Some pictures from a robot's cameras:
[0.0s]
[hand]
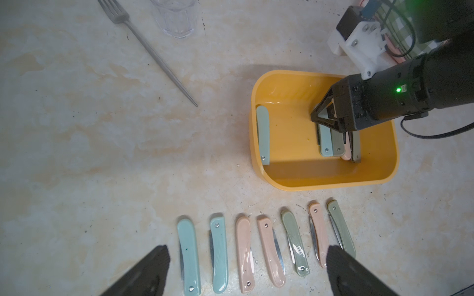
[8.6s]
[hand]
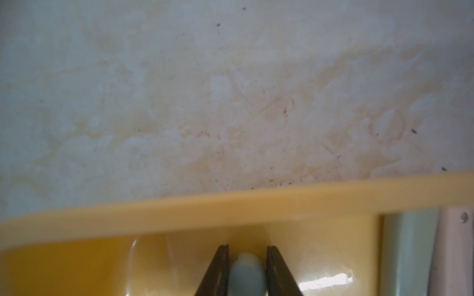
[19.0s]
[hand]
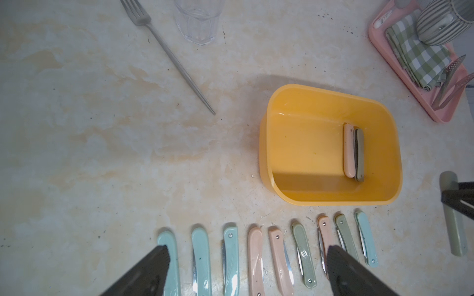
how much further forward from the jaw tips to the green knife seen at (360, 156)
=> 218 mm.
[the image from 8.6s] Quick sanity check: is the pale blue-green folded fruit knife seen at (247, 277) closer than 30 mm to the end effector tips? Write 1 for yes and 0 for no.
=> 1
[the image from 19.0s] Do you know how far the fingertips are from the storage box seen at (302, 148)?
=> 241 mm.
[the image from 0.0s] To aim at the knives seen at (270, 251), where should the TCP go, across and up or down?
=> Right 47 mm, down 152 mm.
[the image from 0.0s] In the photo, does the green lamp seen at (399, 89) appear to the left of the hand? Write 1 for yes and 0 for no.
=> 0
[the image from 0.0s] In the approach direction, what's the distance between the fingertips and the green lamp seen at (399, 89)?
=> 112 mm.
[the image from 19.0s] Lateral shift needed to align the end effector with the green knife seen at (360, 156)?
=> Right 230 mm.
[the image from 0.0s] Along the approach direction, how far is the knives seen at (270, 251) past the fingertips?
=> 100 mm.
